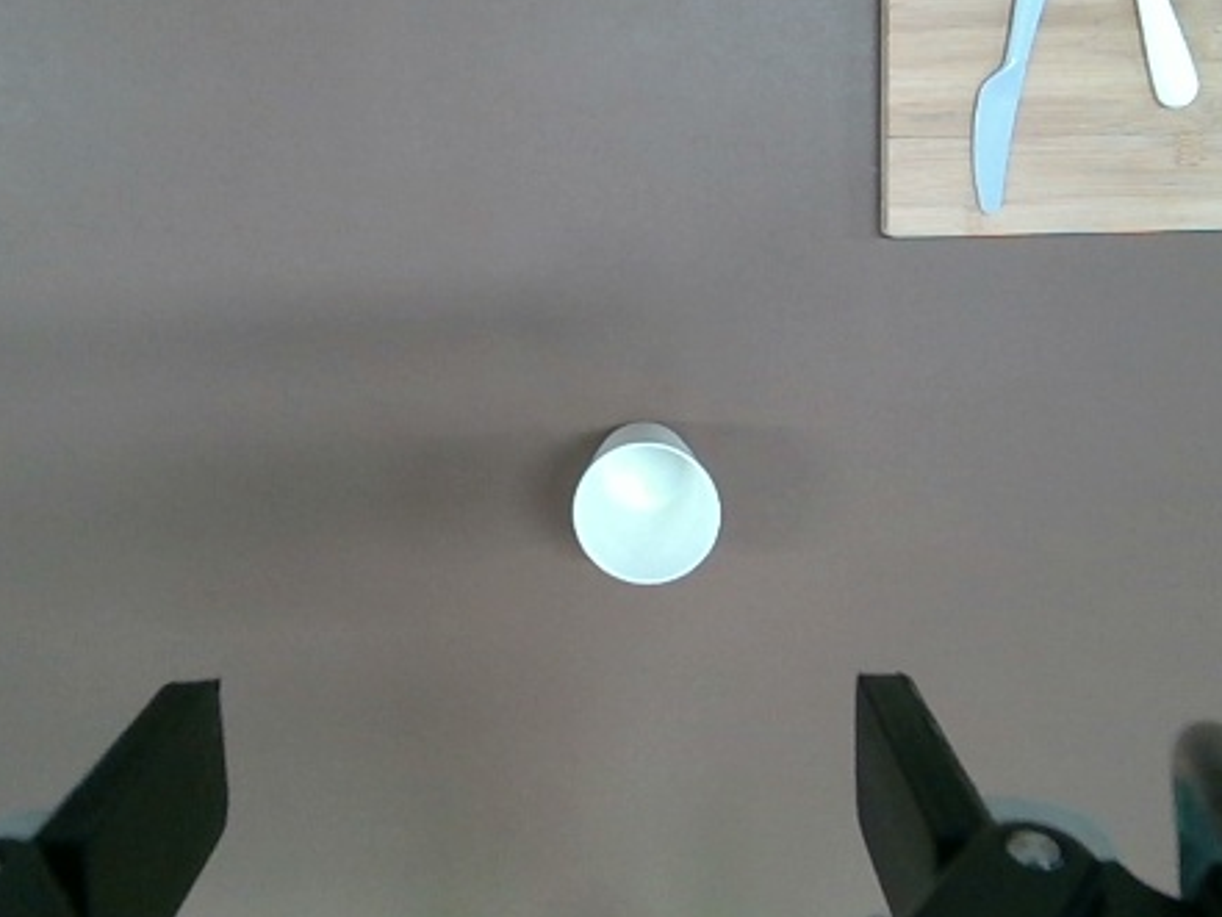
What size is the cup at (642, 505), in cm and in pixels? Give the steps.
Physical size ~ 7.8 cm
Edge pixels: (594, 457), (700, 563)
Size in pixels = sqrt((700 - 594)**2 + (563 - 457)**2) = 150 px
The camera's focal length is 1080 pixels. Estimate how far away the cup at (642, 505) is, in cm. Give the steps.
Distance = focal length * physical size / size in pixels = 1080 * 7.8 / 150 = 56.2 cm
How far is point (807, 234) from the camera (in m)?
0.614
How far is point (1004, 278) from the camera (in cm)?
61.6
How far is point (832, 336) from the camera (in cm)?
62.3
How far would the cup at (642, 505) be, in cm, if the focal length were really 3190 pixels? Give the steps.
Distance = focal length * physical size / size in pixels = 3190 * 7.8 / 150 = 165.9 cm
